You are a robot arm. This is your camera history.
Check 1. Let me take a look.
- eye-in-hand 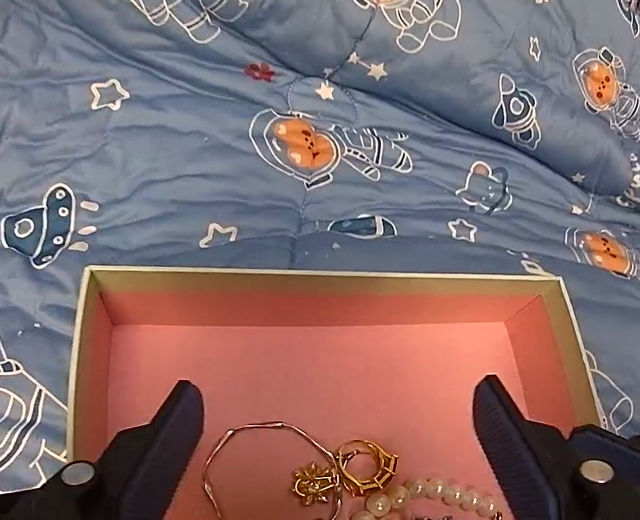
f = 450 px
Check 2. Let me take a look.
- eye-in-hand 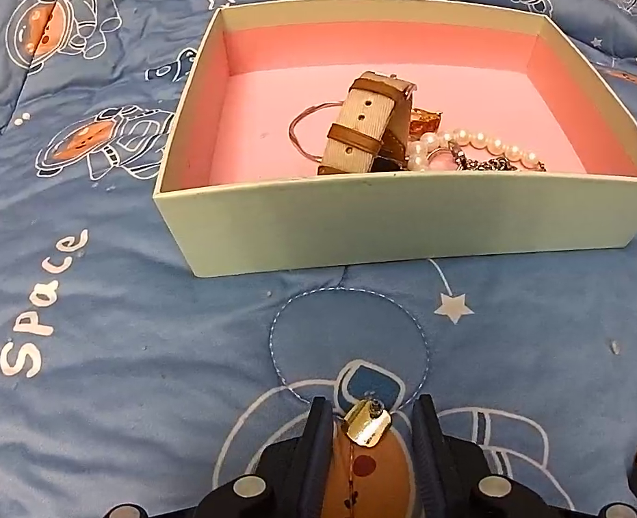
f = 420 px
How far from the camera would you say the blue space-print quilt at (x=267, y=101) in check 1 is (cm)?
Around 30.6 centimeters.
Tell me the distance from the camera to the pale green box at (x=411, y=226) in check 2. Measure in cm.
Around 14.3 centimeters.
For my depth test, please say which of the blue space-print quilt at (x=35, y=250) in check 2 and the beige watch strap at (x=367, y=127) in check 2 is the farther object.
The blue space-print quilt lies farther out.
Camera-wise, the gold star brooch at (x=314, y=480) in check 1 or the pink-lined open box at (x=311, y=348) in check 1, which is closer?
It's the gold star brooch.
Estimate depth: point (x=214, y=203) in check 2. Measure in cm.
Estimated at 12.7 centimeters.
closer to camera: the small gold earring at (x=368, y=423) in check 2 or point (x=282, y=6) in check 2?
The small gold earring at (x=368, y=423) in check 2, it seems.
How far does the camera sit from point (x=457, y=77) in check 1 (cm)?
That's 31.5 centimeters.
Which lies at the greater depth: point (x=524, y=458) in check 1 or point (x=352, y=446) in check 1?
Point (x=352, y=446) in check 1.
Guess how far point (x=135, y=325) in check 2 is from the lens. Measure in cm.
Roughly 13.9 centimeters.
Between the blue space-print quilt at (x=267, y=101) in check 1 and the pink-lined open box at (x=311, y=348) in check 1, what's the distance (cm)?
Roughly 19.3 centimeters.
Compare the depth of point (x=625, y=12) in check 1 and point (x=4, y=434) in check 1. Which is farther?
Point (x=625, y=12) in check 1, it's more distant.
